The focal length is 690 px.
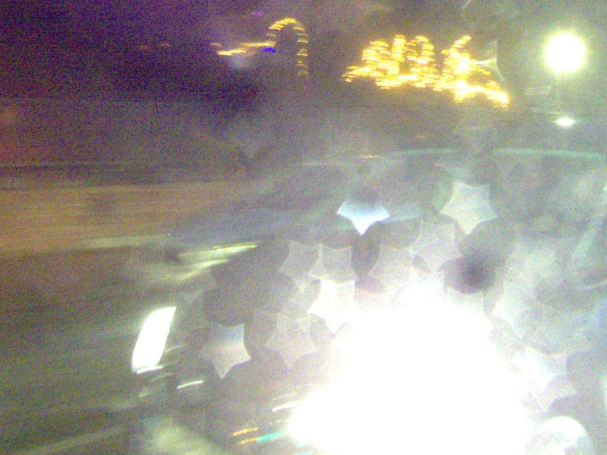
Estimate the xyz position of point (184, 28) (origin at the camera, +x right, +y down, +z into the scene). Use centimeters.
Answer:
(-441, -713, 2488)

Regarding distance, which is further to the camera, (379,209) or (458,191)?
(458,191)

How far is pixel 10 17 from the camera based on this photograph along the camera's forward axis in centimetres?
2669

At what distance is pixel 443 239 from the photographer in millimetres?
4588

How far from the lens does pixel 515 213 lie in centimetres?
443

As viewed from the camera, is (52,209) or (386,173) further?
(52,209)

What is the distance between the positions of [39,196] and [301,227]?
6719 millimetres

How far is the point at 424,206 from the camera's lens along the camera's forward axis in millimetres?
4718

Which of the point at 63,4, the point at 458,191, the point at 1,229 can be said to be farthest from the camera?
the point at 63,4

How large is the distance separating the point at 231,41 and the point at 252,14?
1.54 metres

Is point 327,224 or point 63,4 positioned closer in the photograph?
point 327,224

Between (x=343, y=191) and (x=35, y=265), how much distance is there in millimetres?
6148

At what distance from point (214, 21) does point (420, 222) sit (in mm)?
27337

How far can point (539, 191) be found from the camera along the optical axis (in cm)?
528

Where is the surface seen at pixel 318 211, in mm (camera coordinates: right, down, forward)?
(86, -88, 3848)

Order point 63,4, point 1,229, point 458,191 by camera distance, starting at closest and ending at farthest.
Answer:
point 458,191, point 1,229, point 63,4

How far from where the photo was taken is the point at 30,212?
30.7 feet

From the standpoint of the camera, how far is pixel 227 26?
29561mm

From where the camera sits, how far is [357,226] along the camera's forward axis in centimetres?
398

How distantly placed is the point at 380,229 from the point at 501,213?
3.26 ft

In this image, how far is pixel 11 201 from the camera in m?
9.21

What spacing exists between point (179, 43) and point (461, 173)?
944 inches

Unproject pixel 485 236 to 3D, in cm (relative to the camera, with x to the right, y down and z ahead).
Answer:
(115, 5, 444)
